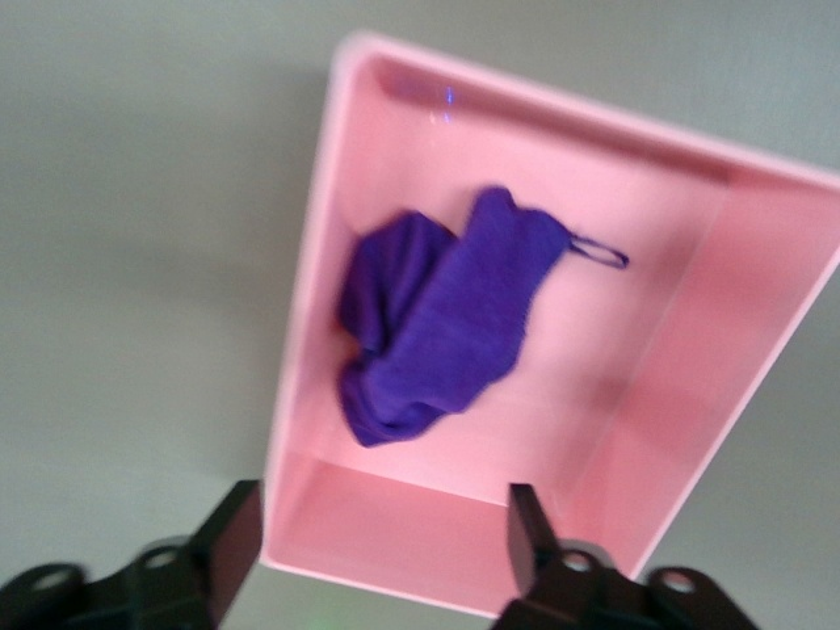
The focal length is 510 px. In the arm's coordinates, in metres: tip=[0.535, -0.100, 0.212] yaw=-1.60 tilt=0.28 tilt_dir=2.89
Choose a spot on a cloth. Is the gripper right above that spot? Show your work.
Cloth: pixel (440, 315)
Going straight down, the gripper lands at: (418, 318)
Error right in the picture ≈ 0.013 m
Error up in the picture ≈ -0.001 m
Picture right, in the arm's axes = (cos(yaw), sin(yaw)) = (cos(-1.60), sin(-1.60)) = (-0.029, -1.000)
Picture up, in the arm's axes = (-sin(yaw), cos(yaw)) = (1.000, -0.029)
Move = error right × picture right + error up × picture up = 0.013 × (-0.029, -1.000) + (-0.001) × (1.000, -0.029) = (-0.001, -0.013) m
Target = tip + move = (0.535, -0.100) + (-0.001, -0.013) = (0.534, -0.113) m
Length of the move = √((-0.001)² + (-0.013)²) = 0.013 m
Lined up (within 0.02 m)? 0.013 < 0.02, so yes
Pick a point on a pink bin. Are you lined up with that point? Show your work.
Pink bin: pixel (630, 394)
Going straight down, the gripper lands at: (418, 318)
Error right in the picture ≈ 0.154 m
Error up in the picture ≈ -0.081 m
Picture right, in the arm's axes = (cos(yaw), sin(yaw)) = (cos(-1.60), sin(-1.60)) = (-0.029, -1.000)
Picture up, in the arm's axes = (-sin(yaw), cos(yaw)) = (1.000, -0.029)
Move = error right × picture right + error up × picture up = 0.154 × (-0.029, -1.000) + (-0.081) × (1.000, -0.029) = (-0.085, -0.152) m
Target = tip + move = (0.535, -0.100) + (-0.085, -0.152) = (0.450, -0.252) m
Length of the move = √((-0.085)² + (-0.152)²) = 0.174 m
Lined up (within 0.02 m)? 0.174 ≥ 0.02, so no
